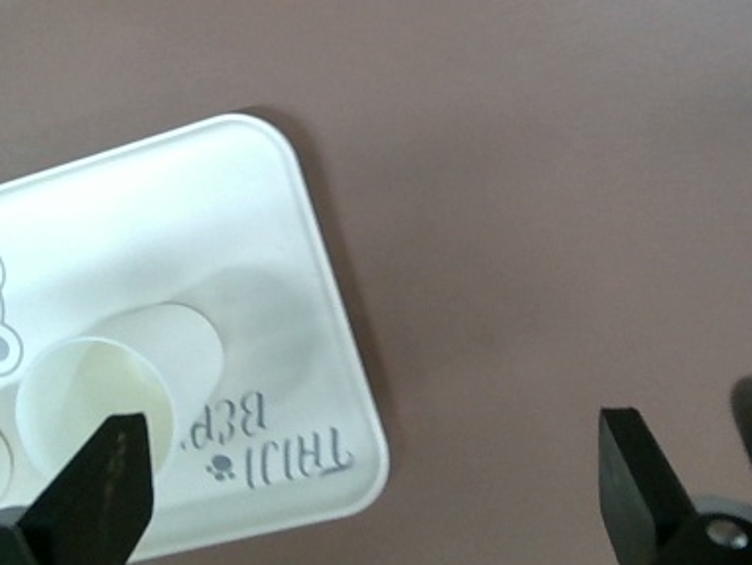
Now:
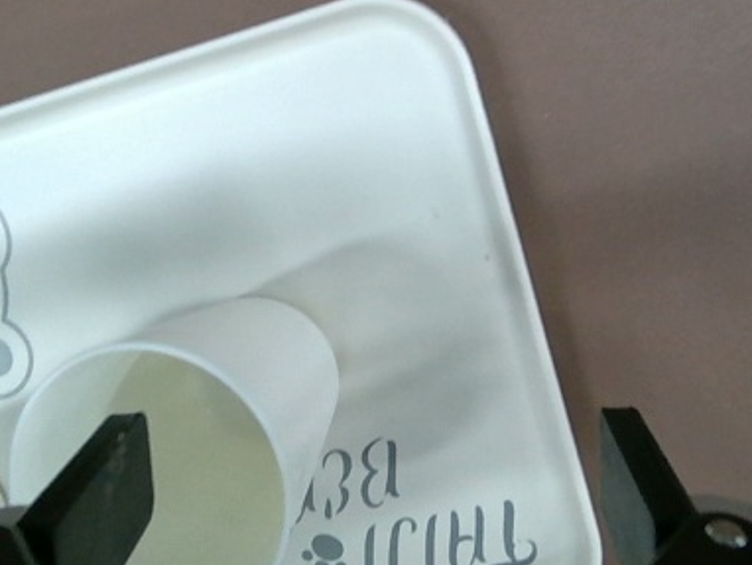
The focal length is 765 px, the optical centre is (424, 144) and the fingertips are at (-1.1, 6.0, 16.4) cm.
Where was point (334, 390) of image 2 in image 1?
[219, 362]
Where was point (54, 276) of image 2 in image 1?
[35, 293]
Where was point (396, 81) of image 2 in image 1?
[250, 166]
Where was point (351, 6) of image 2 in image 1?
[218, 122]
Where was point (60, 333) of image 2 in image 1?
[40, 331]
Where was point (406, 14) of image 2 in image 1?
[253, 126]
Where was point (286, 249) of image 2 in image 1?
[186, 272]
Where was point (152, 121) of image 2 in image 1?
[96, 192]
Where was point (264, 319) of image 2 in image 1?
[174, 319]
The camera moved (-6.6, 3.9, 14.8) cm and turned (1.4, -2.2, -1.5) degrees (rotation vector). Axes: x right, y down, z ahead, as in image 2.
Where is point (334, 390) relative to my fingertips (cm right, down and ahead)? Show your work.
Match in image 1: (219, 362)
Lens distortion: small
With the camera's turn undone = (219, 362) rotated by (-1.4, 2.2, 1.5) degrees = (243, 375)
Shift in x = 243 - 334 = -91 px
Pixels from centre = 243 - 424 = -181 px
Depth = (focal length * move right - pixels from centre * move ahead) / shift = (765 * (-6.6) - (-181) * 14.8) / (-91) = (-5049 - (-2678.8)) / (-91) = -2370.2 / (-91) = 26.0 cm
Right of the camera = (x - centre x) * depth / focal length = (334 - 424) * 26.0 / 765 = -3.1 cm
Down from the camera = (y - centre y) * depth / focal length = (390 - 144) * 26.0 / 765 = 8.4 cm
Offset = (right, down, depth) - fingertips = (-3.1, 8.4, 26.0) - (-1.1, 6.0, 16.4) = (-2.0, 2.4, 9.6) cm
Is that point where the fingertips would close? no
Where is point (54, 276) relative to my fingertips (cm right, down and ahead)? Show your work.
Match in image 1: (35, 293)
Lens distortion: small
With the camera's turn undone = (35, 293) rotated by (-1.4, 2.2, 1.5) degrees = (66, 300)
Shift in y = 300 - 276 = 24 px
Pixels from centre = 300 - 144 = 156 px
Depth = (focal length * move down - pixels from centre * move ahead) / shift = (765 * 3.9 - 156 * 14.8) / 24 = (2983.5 - 2308.8) / 24 = 674.7 / 24 = 28.1 cm
Right of the camera = (x - centre x) * depth / focal length = (54 - 424) * 28.1 / 765 = -13.6 cm
Down from the camera = (y - centre y) * depth / focal length = (276 - 144) * 28.1 / 765 = 4.8 cm
Offset = (right, down, depth) - fingertips = (-13.6, 4.8, 28.1) - (-1.1, 6.0, 16.4) = (-12.5, -1.2, 11.7) cm
Is that point where the fingertips would close? no
